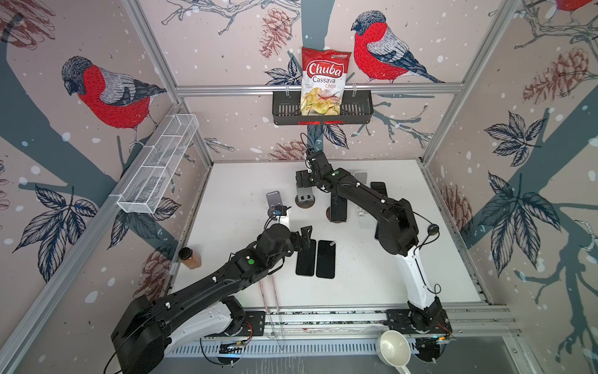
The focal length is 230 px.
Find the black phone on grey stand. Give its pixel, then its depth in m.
(325, 264), 0.877 m
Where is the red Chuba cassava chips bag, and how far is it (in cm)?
(321, 92), 87.4 cm
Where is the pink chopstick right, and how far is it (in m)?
(272, 276), 0.831 m
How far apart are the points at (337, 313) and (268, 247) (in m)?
0.41
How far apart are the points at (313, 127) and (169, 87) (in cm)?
63.7
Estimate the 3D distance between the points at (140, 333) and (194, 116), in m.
0.76
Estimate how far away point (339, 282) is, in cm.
83.5
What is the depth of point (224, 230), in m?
0.98
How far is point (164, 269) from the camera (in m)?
0.89
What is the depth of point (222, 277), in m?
0.52
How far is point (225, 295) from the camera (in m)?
0.52
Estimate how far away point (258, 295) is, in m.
0.80
